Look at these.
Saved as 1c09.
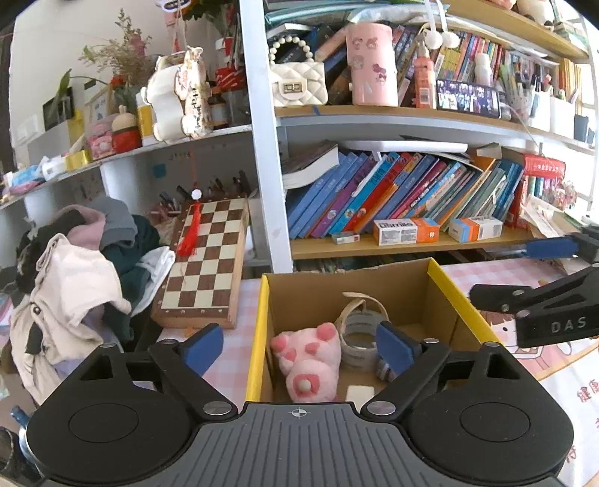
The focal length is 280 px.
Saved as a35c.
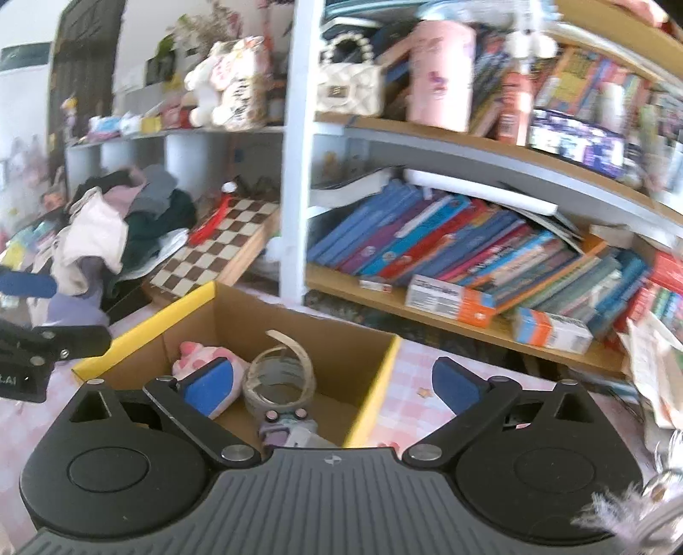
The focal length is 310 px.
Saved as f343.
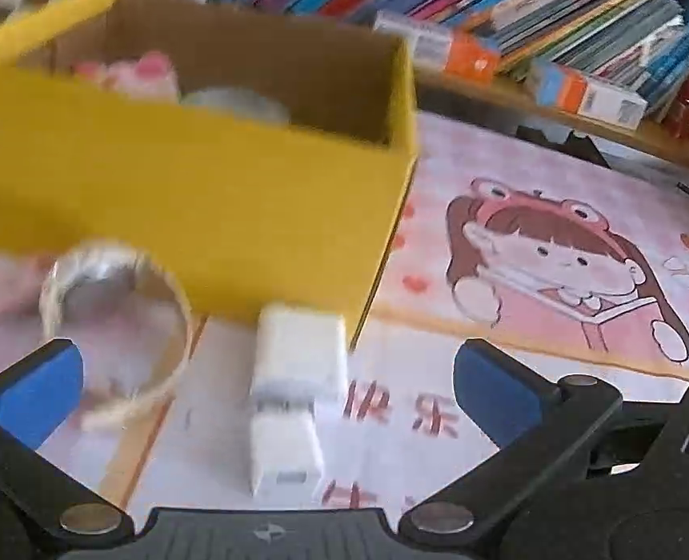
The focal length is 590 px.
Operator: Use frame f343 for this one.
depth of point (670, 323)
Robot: Approximately 41.8 centimeters.
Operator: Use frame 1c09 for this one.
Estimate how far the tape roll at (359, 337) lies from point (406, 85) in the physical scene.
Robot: 50.9 centimeters or so.
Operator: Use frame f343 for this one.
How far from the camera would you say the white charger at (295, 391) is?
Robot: The depth is 26.2 centimeters.
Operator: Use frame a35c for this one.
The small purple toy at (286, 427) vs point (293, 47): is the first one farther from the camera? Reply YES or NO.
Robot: NO
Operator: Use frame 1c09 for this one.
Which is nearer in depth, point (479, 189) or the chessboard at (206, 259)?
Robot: That's the chessboard at (206, 259).
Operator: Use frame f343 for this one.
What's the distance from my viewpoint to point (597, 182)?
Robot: Its depth is about 59.8 centimeters.
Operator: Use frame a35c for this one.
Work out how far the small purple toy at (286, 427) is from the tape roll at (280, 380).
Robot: Around 10.2 centimeters.
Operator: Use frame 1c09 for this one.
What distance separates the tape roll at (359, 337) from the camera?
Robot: The camera is 39.7 centimeters from the tape roll at (359, 337).
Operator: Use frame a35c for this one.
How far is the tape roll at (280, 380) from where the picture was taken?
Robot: The camera is 38.2 centimeters from the tape roll at (280, 380).
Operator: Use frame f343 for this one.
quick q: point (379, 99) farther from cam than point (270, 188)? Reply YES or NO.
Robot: YES
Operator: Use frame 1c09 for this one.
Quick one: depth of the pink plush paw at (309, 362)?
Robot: Its depth is about 29.1 centimeters.
